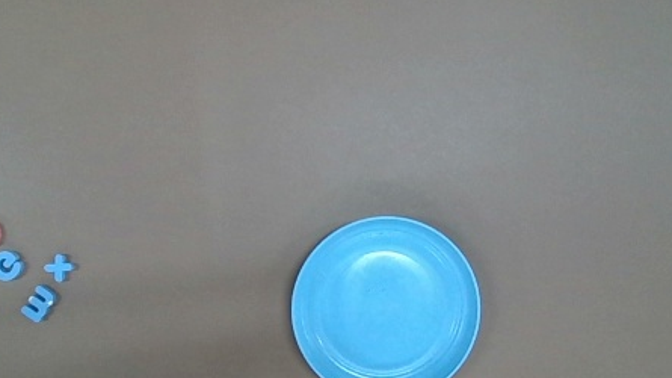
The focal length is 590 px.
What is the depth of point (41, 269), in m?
0.63
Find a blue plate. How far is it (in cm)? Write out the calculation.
Pixel: (387, 294)
Edges: (292, 309), (479, 309)
Size in pixels = 479 - 292 = 187 px
Physical size: about 19.7 cm
Depth = focal length * physical size / size in pixels = 590 * 19.7 / 187 = 62.2 cm
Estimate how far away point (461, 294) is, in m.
0.62
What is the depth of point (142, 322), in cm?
63.6
